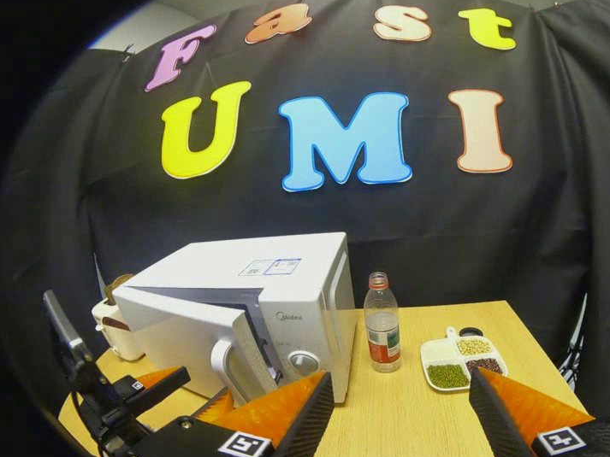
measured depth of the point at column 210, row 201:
785 mm
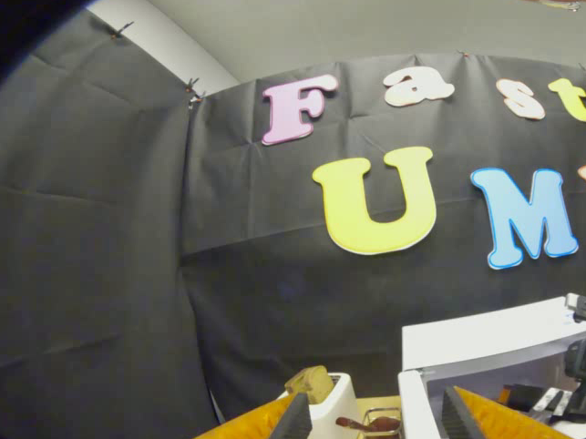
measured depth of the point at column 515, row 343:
313 mm
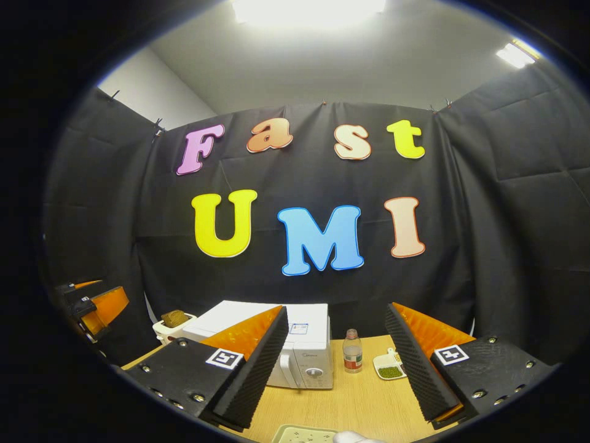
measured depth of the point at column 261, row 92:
1919 mm
